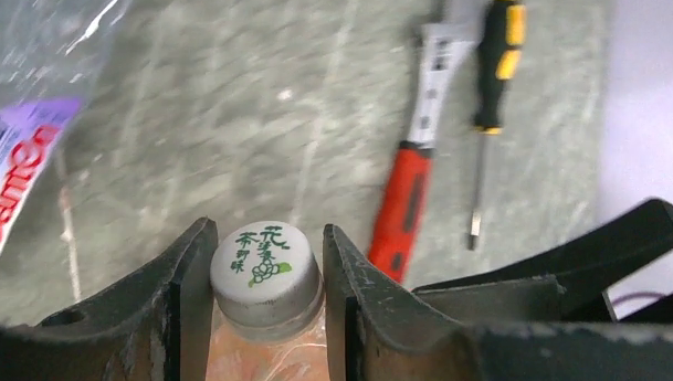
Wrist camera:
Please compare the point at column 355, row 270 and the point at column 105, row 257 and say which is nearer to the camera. point at column 355, row 270
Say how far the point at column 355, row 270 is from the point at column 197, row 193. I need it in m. 0.144
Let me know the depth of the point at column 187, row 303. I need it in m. 0.093
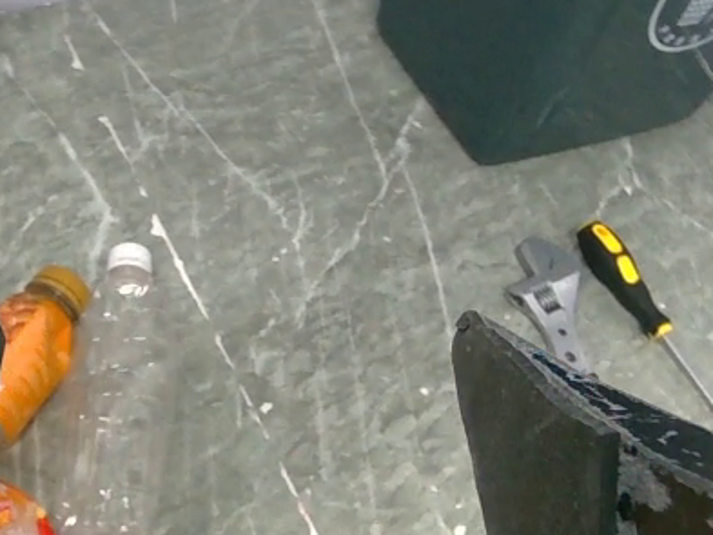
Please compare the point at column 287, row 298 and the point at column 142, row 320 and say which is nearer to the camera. point at column 142, row 320
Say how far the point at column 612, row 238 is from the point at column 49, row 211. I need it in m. 0.434
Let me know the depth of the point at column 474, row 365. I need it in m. 0.139
